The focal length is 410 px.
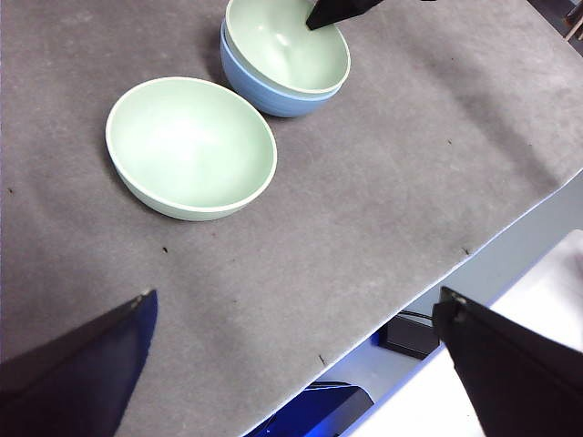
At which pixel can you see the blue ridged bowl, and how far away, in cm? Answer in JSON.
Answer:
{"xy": [263, 96], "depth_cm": 40.3}

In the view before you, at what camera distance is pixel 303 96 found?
0.401m

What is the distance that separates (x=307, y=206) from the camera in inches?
16.56

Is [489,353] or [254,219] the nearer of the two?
[489,353]

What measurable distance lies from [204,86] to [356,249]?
21.2cm

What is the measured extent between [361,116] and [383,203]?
126mm

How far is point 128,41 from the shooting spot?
44.1 centimetres

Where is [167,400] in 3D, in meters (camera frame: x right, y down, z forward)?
(-0.092, 0.128, 0.293)

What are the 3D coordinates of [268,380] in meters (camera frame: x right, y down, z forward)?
(-0.023, 0.126, 0.323)

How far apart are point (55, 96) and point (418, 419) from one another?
0.436m

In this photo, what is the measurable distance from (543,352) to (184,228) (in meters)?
0.312

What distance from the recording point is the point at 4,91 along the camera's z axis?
14.30 inches

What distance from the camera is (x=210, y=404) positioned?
301mm

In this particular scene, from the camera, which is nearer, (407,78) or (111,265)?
(111,265)

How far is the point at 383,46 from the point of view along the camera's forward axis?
612 millimetres

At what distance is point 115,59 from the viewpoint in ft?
1.389

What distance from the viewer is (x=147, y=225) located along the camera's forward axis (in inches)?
13.81

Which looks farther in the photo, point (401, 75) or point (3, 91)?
point (401, 75)
